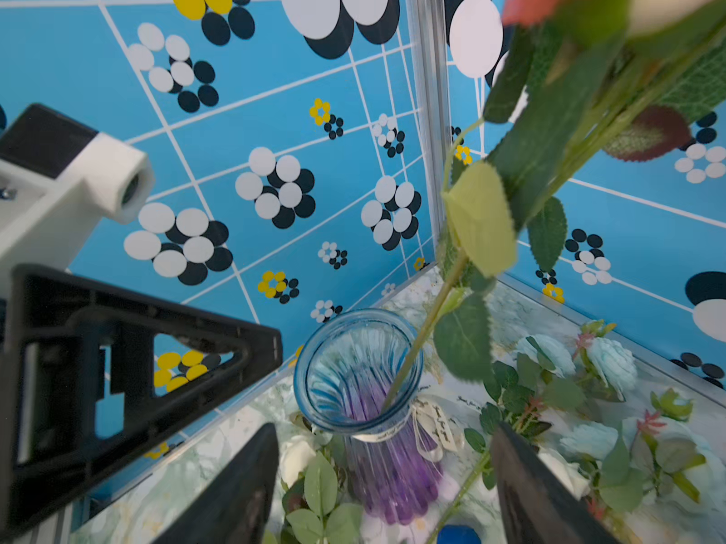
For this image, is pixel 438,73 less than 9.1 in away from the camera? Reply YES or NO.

NO

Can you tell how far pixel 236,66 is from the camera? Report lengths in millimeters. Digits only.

363

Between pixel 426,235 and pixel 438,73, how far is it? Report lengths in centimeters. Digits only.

29.5

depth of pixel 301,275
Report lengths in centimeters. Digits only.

53.3

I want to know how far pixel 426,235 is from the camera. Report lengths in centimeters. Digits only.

67.2

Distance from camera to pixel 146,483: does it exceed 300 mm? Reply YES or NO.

YES

